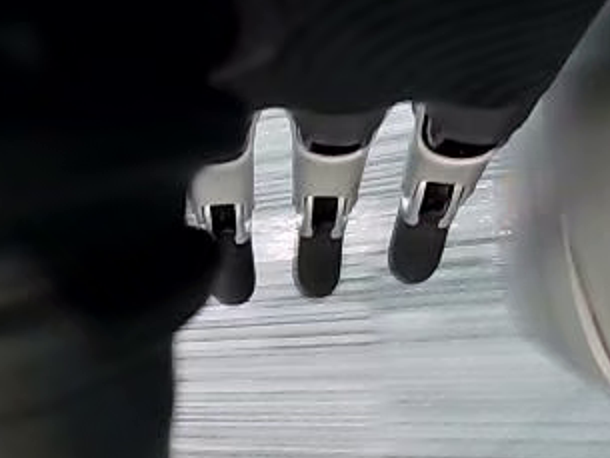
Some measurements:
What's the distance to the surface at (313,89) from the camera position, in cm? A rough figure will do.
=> 8 cm
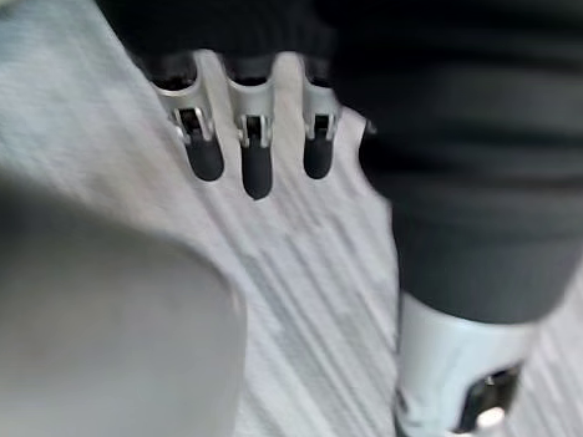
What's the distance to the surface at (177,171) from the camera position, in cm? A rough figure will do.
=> 58 cm
